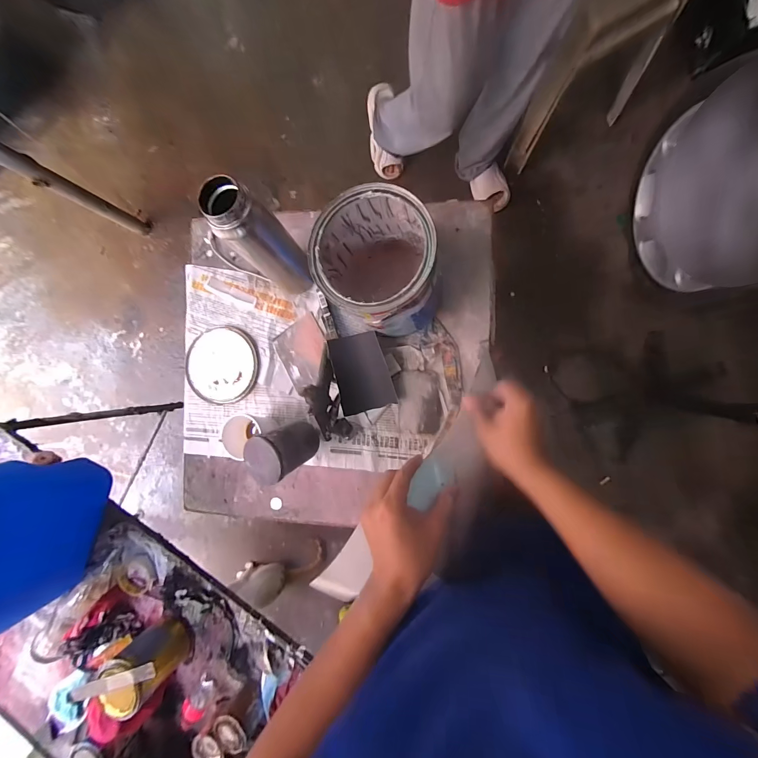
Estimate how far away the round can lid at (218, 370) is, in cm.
68.7
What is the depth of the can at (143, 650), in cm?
69.5
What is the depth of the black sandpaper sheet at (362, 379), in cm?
60.3
